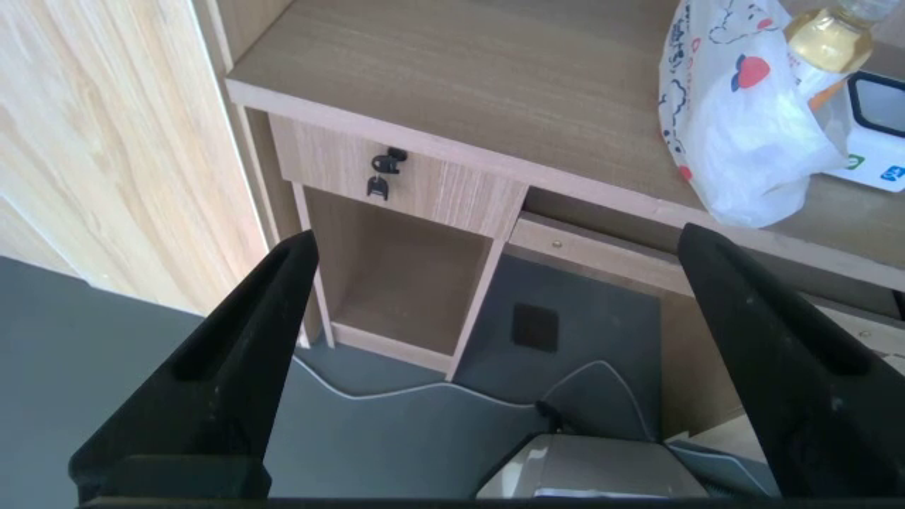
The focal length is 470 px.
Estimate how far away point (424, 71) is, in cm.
46.8
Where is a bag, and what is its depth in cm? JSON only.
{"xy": [750, 143], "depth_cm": 35.2}
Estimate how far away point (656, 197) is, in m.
0.417
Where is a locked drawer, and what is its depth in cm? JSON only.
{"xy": [441, 191], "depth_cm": 47.9}
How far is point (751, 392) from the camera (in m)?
0.098
